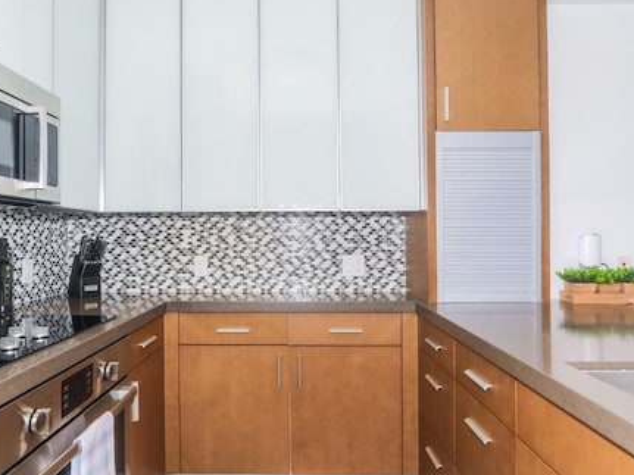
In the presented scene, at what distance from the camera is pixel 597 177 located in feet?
8.53

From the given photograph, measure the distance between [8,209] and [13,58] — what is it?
2.13 ft

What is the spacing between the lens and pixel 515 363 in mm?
1336

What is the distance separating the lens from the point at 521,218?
2446 mm

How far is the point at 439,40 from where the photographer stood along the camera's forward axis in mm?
2408

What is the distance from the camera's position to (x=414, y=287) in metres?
2.71

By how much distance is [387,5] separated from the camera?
2507mm

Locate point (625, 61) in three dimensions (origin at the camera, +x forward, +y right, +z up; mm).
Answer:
(2577, 1455, 837)

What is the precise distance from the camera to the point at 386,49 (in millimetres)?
2515

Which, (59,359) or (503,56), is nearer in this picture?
(59,359)

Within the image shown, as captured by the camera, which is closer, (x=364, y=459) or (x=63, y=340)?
(x=63, y=340)

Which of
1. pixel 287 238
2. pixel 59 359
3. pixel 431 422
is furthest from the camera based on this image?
pixel 287 238

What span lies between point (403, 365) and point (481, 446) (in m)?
0.82

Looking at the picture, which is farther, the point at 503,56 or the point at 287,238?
the point at 287,238

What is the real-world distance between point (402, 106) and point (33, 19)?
1.59m

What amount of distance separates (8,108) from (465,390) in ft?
5.44

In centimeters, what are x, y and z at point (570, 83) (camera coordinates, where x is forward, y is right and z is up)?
(258, 120, 74)

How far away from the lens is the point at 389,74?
8.27 ft

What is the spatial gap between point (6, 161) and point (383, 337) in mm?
1659

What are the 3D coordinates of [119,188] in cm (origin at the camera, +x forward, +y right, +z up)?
(251, -95, 23)

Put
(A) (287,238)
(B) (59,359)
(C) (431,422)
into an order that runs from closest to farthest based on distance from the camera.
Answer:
(B) (59,359) → (C) (431,422) → (A) (287,238)

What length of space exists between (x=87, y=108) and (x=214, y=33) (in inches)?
27.4

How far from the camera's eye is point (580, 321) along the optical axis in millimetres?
1929
